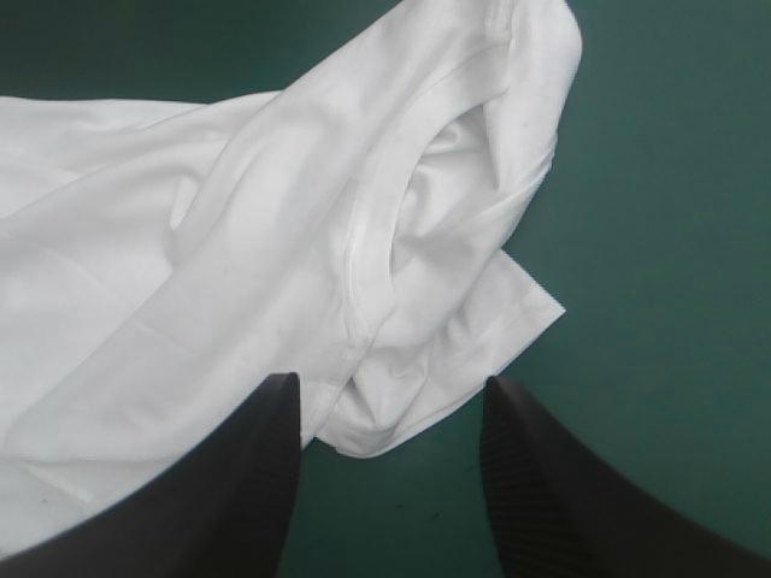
The white T-shirt near (311, 229) sits 21.5 cm from the gripper's fingertips.
